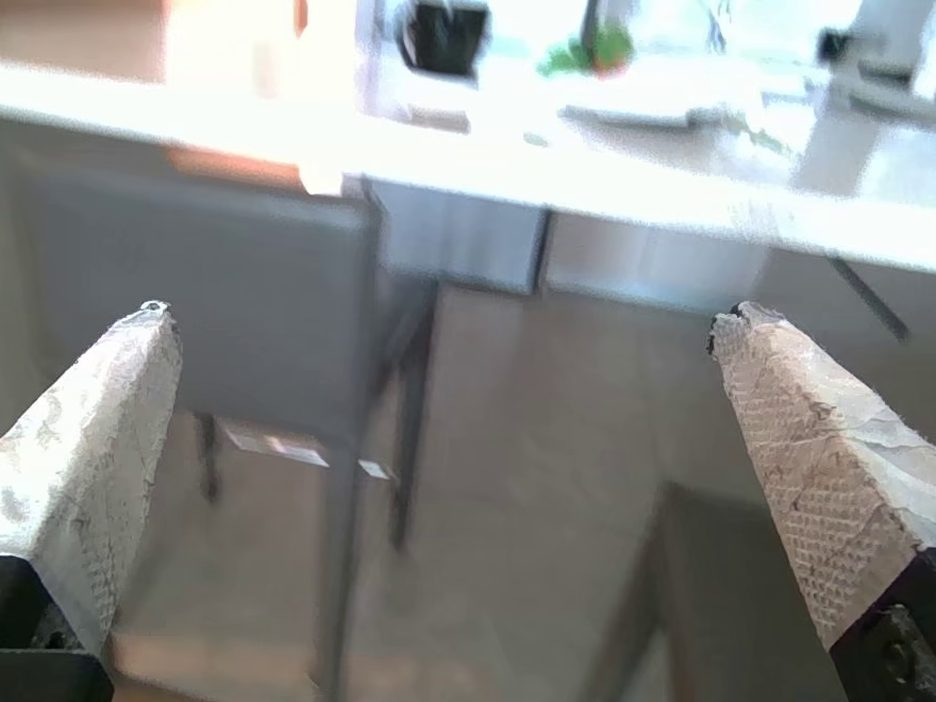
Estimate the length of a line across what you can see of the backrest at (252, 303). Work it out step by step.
Real span ~ 32.6 cm
Edge pixels: (39, 271), (372, 322)
Span in the image = sqrt((372 - 39)**2 + (322 - 271)**2) = 337 px
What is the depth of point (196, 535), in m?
1.270
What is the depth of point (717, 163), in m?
0.591
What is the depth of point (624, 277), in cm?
236.3
